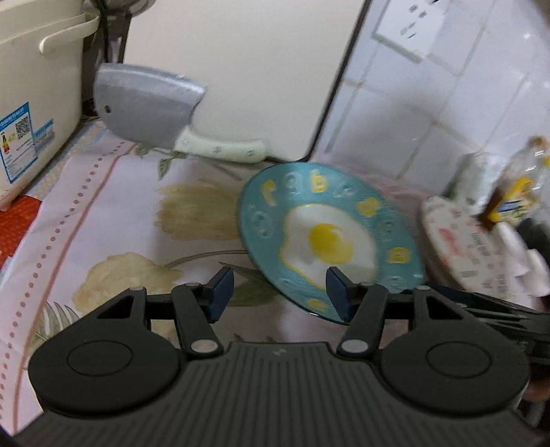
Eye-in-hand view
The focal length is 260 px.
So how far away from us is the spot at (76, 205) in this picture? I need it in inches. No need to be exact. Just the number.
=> 8
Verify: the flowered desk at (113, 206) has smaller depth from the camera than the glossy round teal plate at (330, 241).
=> yes
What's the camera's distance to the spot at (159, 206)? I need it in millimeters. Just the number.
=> 231
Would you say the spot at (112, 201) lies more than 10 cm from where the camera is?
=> yes
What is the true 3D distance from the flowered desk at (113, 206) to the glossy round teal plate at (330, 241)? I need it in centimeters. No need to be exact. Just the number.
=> 22
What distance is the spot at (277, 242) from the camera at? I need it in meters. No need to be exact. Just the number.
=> 0.24
